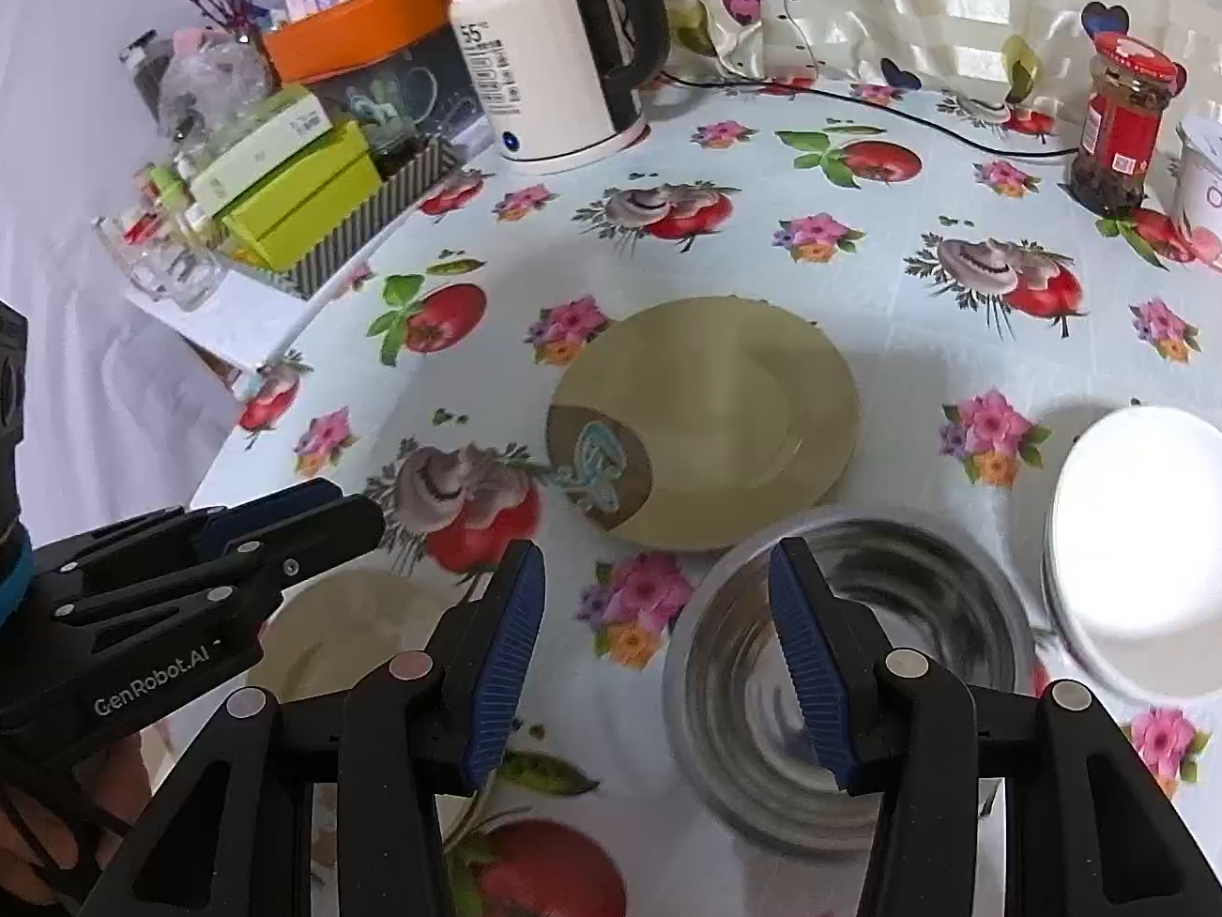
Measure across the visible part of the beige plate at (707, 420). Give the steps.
Real size ≈ 14.7 cm
Opposite edges: (564, 486), (840, 354)
Size in pixels = sqrt((840 - 564)^2 + (486 - 354)^2) = 306 px
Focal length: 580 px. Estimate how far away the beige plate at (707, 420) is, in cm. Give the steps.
Depth = focal length * real size / size in pixels = 580 * 14.7 / 306 = 27.9 cm
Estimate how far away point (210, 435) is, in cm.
96.6
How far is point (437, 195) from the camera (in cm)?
50.3
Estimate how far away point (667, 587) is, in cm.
24.0
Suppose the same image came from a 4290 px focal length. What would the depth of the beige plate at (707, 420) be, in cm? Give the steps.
Depth = focal length * real size / size in pixels = 4290 * 14.7 / 306 = 206.1 cm
